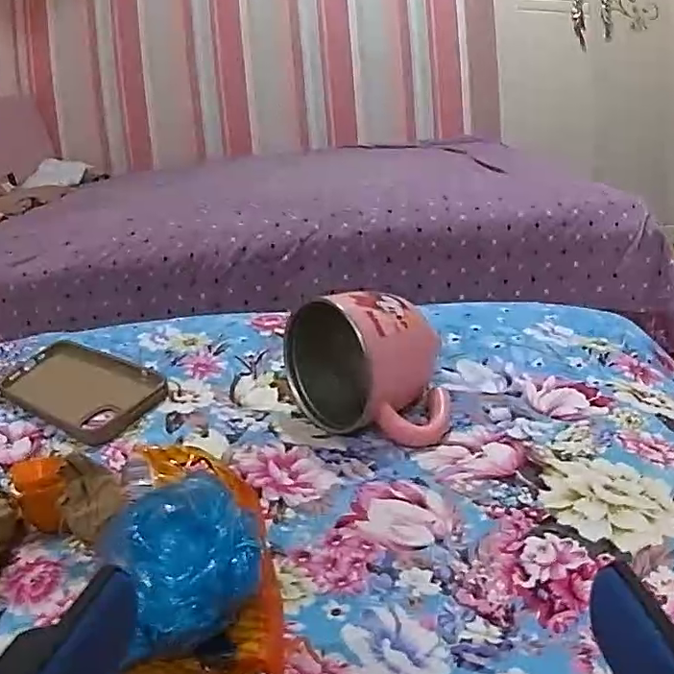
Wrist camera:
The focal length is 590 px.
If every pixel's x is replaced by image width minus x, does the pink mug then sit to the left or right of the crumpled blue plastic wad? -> left
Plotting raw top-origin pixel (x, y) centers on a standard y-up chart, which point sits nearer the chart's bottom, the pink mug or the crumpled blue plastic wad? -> the pink mug
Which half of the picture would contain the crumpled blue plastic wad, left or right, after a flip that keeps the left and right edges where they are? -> left
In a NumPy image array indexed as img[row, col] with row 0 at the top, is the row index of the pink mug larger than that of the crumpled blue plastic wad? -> no
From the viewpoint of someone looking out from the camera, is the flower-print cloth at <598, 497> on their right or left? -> right
